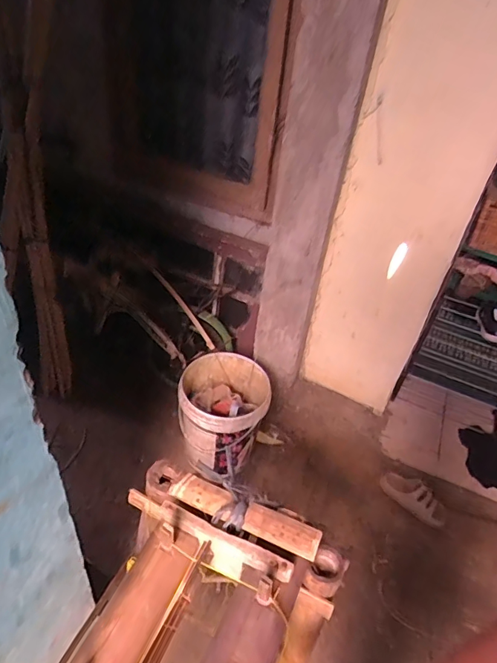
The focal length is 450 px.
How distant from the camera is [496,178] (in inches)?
62.75

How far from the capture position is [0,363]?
1.756 feet

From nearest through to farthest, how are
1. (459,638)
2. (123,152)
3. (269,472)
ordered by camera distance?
(459,638) → (123,152) → (269,472)

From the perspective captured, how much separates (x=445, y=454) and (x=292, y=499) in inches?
26.53

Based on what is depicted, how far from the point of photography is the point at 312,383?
79.24 inches

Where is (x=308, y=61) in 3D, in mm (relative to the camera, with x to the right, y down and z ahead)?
(150, -675, 1130)

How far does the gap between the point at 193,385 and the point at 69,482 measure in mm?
590

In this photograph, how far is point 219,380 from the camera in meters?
1.688

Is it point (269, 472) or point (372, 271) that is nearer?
point (372, 271)

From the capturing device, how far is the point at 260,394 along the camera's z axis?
5.458 feet

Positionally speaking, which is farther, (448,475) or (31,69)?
(448,475)

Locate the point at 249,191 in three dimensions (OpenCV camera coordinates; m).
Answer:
(0.003, -0.478, 1.544)

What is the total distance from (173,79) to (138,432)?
4.440 feet

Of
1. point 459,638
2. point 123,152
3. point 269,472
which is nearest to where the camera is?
point 459,638

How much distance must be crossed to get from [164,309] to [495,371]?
143.7cm

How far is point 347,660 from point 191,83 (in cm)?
195.9

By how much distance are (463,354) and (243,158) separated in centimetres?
123.6

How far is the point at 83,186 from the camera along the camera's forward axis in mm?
1640

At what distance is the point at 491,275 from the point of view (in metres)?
1.819

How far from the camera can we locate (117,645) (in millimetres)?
505

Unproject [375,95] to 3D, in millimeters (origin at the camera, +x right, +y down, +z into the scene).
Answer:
(349, -648, 1245)

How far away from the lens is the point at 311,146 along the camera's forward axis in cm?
126.1
